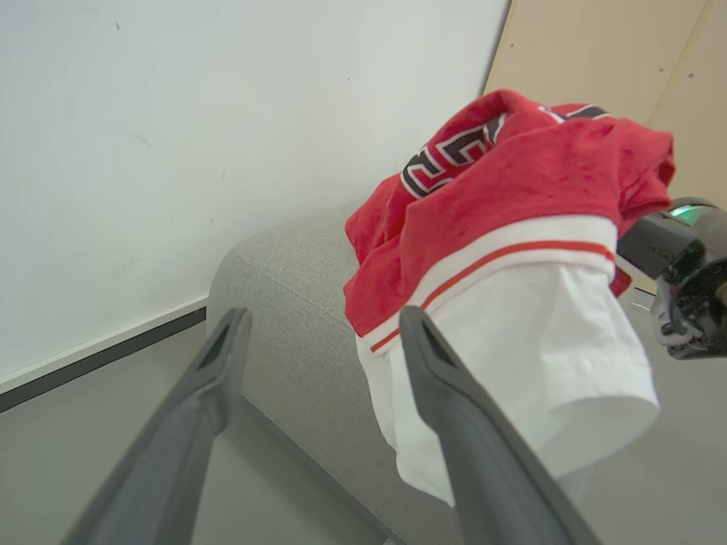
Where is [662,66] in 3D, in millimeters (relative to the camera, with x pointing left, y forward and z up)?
(-742, 994, 512)

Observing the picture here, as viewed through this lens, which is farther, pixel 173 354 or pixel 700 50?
pixel 700 50

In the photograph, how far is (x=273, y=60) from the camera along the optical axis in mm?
748

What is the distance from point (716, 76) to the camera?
897mm

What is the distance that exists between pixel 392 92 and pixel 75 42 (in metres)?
0.862

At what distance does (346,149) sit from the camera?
3.530ft

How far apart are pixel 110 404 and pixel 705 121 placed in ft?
4.717

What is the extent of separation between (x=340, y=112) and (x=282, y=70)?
236mm

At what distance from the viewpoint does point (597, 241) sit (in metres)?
0.134

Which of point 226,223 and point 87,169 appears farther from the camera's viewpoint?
point 226,223

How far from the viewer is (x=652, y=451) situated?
0.736 metres

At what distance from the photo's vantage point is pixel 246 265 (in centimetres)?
55.3

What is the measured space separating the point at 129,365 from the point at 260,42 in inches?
28.35

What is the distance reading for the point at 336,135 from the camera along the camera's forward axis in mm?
1012

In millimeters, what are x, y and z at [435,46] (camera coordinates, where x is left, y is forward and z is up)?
(-228, 1230, 721)

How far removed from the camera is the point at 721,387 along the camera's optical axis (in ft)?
2.730

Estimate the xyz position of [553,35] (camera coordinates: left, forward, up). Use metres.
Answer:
(-0.573, 1.200, 0.720)

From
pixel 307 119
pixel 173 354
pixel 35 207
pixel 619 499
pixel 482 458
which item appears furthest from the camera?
pixel 307 119

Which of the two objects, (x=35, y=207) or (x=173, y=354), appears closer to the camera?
(x=35, y=207)

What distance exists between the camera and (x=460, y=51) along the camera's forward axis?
137.5cm

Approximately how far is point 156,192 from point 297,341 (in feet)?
1.389

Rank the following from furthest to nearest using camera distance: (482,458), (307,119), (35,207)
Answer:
(307,119), (35,207), (482,458)

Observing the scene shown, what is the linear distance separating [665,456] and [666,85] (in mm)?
874
